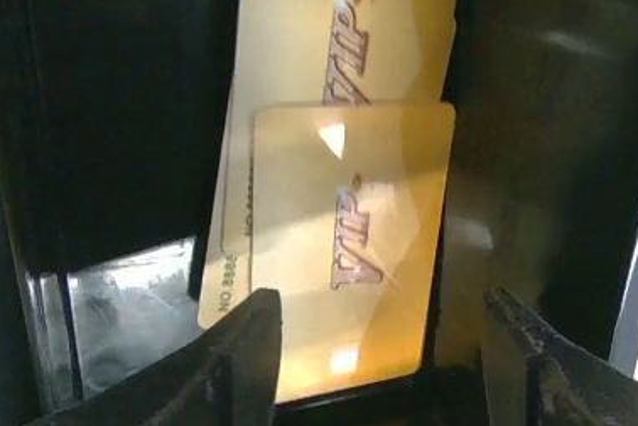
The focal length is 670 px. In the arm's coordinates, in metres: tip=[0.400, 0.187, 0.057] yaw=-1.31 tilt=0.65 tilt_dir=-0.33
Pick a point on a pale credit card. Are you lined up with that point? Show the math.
Pale credit card: pixel (350, 178)
Spot straight below the gripper: (338, 258)
Offset right in the image ≈ 0.003 m
Offset up in the image ≈ 0.021 m
Image right, in the arm's axes = (cos(yaw), sin(yaw)) = (cos(-1.31), sin(-1.31)) = (0.258, -0.966)
Image up, in the arm's axes = (-sin(yaw), cos(yaw)) = (0.966, 0.258)
Move = offset right × image right + offset up × image up = 0.003 × (0.258, -0.966) + 0.021 × (0.966, 0.258) = (0.021, 0.003) m
Goal = tip + move = (0.400, 0.187) + (0.021, 0.003) = (0.421, 0.190) m
Distance to move = √(0.021² + 0.003²) = 0.021 m
Lined up (within 0.02 m)? 0.021 ≥ 0.02, so no
